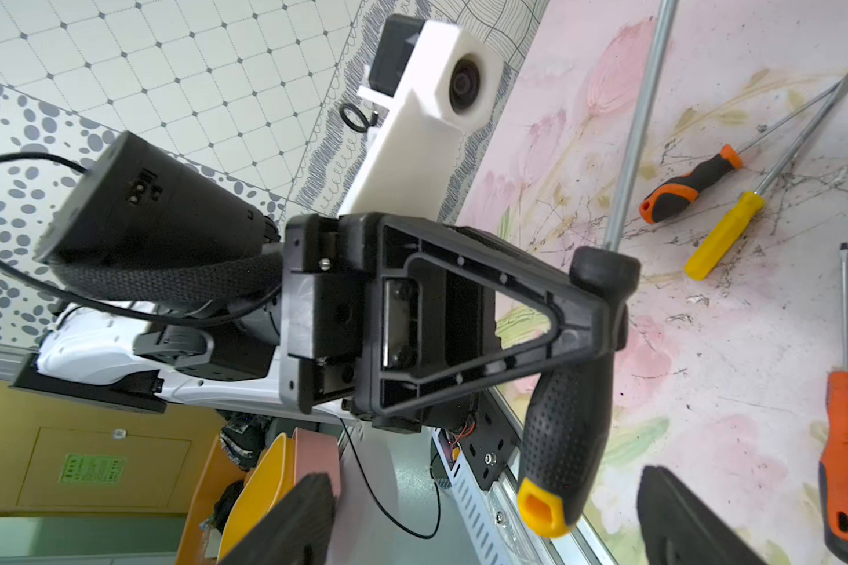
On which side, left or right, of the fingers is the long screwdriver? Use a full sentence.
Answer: With respect to the fingers, the long screwdriver is located on the right.
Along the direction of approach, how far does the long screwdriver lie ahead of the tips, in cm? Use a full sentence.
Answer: The along-axis distance from the fingertips to the long screwdriver works out to 2.4 cm.
